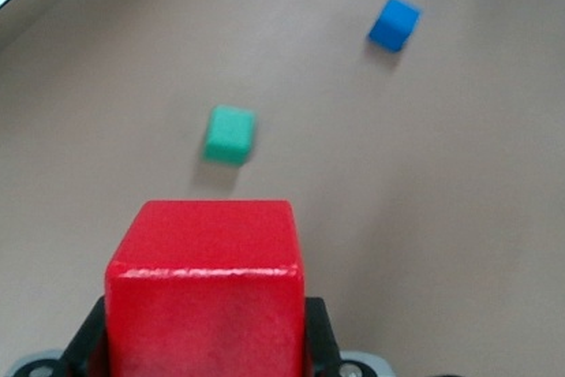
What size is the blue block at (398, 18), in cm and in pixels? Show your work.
Actual size: about 6.9 cm
Edge pixels: (383, 45), (407, 3)
Size in pixels = sqrt((407 - 383)^2 + (45 - 3)^2) = 48 px
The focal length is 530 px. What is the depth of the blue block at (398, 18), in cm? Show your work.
Distance = focal length * actual size / size in pixels = 530 * 6.9 / 48 = 76.2 cm
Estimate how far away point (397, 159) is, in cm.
70.0
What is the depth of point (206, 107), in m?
0.679
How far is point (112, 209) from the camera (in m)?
0.593
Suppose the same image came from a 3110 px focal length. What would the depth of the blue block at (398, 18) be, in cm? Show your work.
Distance = focal length * actual size / size in pixels = 3110 * 6.9 / 48 = 447.1 cm
